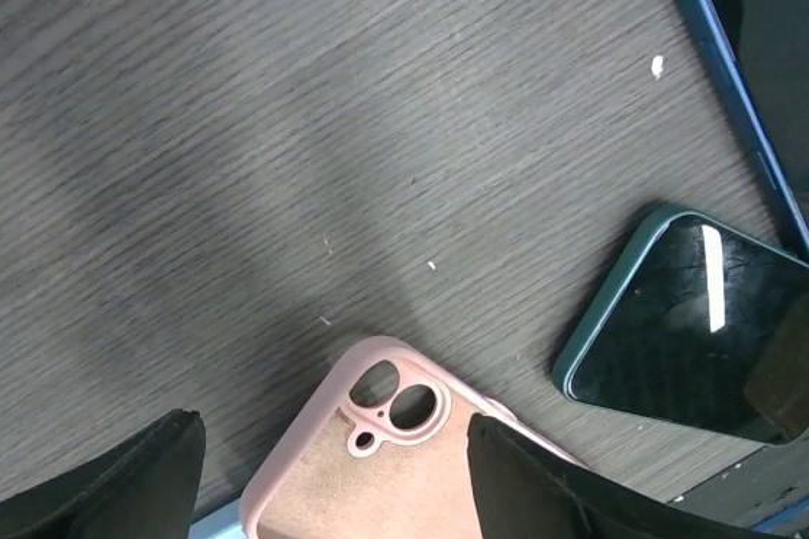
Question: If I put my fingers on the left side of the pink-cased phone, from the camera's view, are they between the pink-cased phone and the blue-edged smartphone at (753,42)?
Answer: no

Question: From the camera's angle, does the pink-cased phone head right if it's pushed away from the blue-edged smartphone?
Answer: no

